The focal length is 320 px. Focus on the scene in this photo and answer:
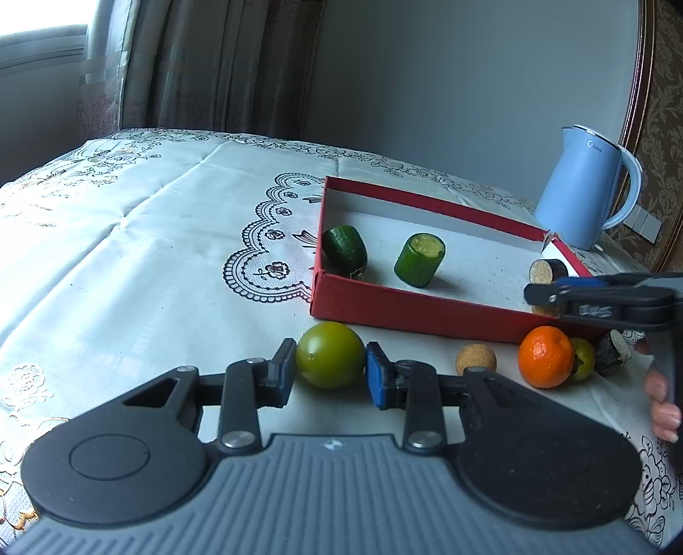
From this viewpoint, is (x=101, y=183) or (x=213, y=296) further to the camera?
(x=101, y=183)

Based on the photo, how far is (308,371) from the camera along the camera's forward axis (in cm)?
13.8

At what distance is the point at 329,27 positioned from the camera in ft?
3.397

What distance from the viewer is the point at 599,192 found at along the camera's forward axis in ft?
1.423

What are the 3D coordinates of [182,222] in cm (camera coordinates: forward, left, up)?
(26.5, 13.7, 4.4)

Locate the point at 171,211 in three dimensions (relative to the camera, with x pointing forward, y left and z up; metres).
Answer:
(0.277, 0.156, 0.057)

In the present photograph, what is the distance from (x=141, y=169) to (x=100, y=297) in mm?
271

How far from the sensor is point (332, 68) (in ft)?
3.667

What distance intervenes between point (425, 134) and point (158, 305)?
3.926 ft

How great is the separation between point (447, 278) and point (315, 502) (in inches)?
9.98

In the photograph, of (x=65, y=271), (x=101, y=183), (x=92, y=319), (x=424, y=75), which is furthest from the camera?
(x=424, y=75)

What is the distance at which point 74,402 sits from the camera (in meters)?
0.106

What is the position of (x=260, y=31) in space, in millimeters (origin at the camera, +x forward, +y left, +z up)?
(769, 227, 749)

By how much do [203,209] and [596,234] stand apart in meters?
0.686

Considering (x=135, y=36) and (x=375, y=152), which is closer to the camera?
(x=135, y=36)

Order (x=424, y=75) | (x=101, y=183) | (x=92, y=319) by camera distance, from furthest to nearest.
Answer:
(x=424, y=75)
(x=101, y=183)
(x=92, y=319)

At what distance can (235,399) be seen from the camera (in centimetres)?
7.7

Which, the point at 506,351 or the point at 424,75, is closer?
the point at 506,351

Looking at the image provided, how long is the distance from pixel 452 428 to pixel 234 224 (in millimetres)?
240

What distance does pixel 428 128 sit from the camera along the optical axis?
1.111m

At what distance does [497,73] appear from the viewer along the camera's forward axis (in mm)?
907

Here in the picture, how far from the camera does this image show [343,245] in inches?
9.12

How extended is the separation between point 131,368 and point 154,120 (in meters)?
0.733
